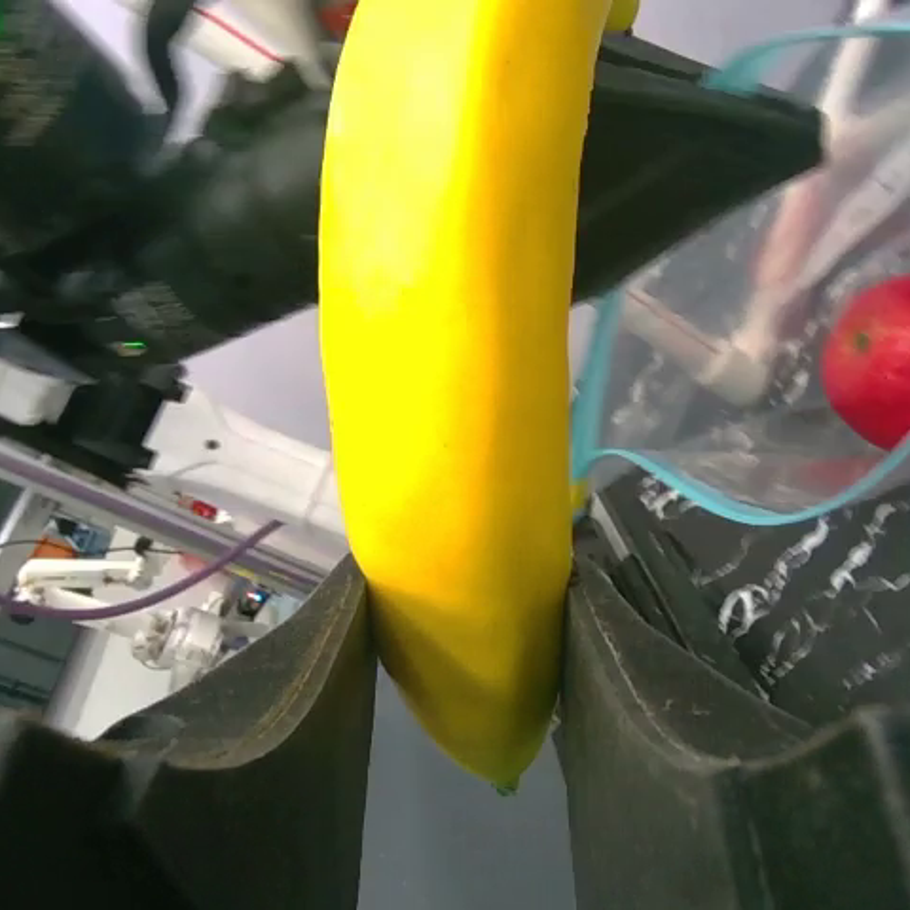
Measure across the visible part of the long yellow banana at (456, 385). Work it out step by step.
Real size ≈ 3.5 cm
Endpoints: (326, 376), (566, 393)
Size in pixels = √((566 − 326)² + (393 − 376)²) = 241 px
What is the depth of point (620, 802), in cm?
8.3
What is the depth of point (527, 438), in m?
0.114
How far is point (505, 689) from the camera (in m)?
0.130
